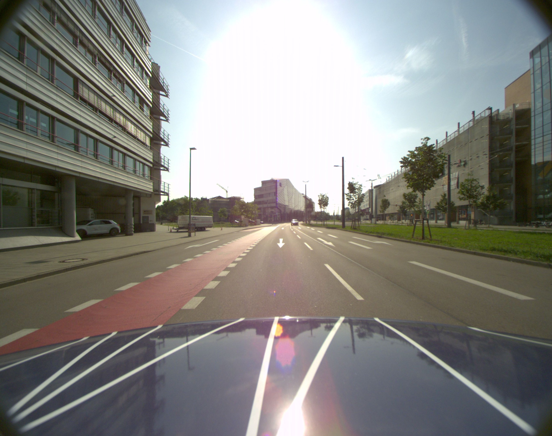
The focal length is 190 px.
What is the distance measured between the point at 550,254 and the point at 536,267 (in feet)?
18.0

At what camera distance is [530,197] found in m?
36.6

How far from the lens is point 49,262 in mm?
7480

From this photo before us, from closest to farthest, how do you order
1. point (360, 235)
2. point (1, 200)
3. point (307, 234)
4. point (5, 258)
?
point (5, 258)
point (1, 200)
point (360, 235)
point (307, 234)

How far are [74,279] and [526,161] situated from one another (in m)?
63.6

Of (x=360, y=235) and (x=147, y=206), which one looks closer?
(x=360, y=235)

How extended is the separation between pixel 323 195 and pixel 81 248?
103 ft

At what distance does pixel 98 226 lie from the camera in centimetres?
1661

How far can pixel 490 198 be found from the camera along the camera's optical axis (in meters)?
31.0

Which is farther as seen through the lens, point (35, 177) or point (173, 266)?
point (35, 177)

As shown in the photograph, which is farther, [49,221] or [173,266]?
[49,221]

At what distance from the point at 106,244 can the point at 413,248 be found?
18.2m

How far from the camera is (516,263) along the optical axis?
6.05 m

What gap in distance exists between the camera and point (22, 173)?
10.4 m

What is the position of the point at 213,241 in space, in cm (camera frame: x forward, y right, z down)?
(1590, -526, 173)

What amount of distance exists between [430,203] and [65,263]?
7468 cm

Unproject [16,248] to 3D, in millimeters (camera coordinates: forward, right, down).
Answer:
(9311, -12536, 1366)

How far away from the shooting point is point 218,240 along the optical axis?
15974 millimetres

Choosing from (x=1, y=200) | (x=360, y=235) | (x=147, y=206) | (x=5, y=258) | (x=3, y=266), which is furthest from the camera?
(x=147, y=206)

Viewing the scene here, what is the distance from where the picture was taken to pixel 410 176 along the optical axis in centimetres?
1273

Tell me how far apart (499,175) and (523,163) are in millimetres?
3528

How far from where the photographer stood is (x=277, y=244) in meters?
12.8

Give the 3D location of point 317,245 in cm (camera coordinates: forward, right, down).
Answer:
(1165, 241, 155)
